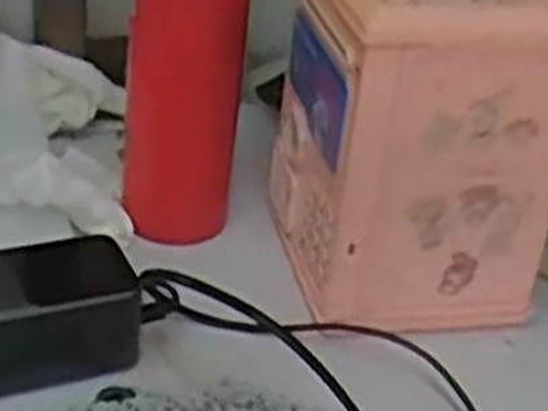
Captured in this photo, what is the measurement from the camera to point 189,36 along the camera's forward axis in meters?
0.576

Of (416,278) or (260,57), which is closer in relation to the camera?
(416,278)

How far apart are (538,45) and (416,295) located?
14.8 centimetres

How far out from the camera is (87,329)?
510 mm

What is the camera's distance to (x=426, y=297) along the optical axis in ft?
1.894

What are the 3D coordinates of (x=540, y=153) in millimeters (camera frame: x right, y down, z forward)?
(134, -26, 547)

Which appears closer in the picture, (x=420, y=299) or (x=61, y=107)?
(x=420, y=299)

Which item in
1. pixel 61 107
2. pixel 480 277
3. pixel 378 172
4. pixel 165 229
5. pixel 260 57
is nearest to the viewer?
pixel 378 172

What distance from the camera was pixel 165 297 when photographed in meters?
0.549

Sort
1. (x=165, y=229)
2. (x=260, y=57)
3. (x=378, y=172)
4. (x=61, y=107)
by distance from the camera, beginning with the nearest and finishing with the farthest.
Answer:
1. (x=378, y=172)
2. (x=165, y=229)
3. (x=61, y=107)
4. (x=260, y=57)

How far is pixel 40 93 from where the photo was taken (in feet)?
2.364

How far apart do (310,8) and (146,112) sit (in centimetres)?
10.6

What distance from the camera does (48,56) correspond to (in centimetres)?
72.2

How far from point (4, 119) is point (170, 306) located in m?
0.171

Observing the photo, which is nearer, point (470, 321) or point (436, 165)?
point (436, 165)

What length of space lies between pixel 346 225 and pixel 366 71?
87 mm

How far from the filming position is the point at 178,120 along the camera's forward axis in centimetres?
59.3

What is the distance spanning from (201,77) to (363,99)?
124mm

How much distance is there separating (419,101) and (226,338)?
0.162m

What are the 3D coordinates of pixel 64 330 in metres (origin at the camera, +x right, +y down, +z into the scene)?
(-0.099, 0.059, 0.505)

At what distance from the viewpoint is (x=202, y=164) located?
62.9 centimetres

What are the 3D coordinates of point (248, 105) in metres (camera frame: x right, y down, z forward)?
(-0.019, -0.074, 0.792)

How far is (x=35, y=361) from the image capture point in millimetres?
505
